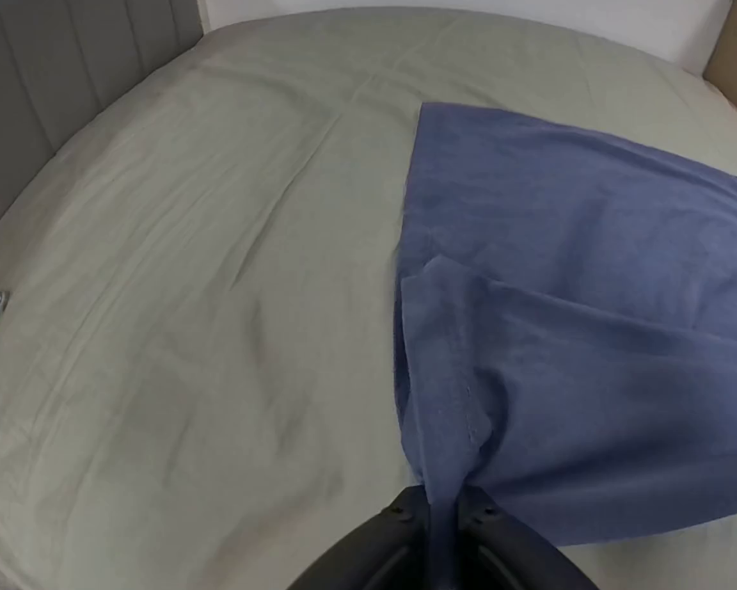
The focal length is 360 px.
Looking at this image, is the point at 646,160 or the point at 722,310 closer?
the point at 722,310

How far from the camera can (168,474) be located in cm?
15.7

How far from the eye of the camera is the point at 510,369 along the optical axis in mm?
165

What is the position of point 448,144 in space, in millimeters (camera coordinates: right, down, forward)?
(65, -133, 297)

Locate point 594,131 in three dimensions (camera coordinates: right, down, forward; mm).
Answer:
(232, -186, 317)

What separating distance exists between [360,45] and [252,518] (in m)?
0.630

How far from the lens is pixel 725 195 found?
0.260 meters

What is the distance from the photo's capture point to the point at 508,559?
58 millimetres

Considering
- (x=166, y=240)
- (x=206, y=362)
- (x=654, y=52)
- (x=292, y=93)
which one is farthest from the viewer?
(x=654, y=52)

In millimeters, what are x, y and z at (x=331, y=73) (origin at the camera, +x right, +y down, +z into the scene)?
(-61, -295, 435)

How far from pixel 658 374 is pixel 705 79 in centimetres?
119.2

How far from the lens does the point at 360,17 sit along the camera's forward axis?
0.685 meters

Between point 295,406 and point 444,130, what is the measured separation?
0.886 feet

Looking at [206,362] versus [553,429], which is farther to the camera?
[206,362]

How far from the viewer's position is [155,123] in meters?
0.415

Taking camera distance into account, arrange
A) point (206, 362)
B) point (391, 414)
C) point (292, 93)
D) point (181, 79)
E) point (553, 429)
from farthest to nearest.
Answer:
point (181, 79)
point (292, 93)
point (206, 362)
point (391, 414)
point (553, 429)

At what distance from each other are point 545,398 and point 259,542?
0.494 ft

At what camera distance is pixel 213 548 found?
13.4 cm

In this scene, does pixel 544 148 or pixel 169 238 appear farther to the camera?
pixel 544 148

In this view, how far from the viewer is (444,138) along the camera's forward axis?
0.304 meters

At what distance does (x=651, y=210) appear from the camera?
0.787ft

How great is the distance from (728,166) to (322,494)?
0.599 metres

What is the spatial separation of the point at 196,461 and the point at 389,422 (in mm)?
101
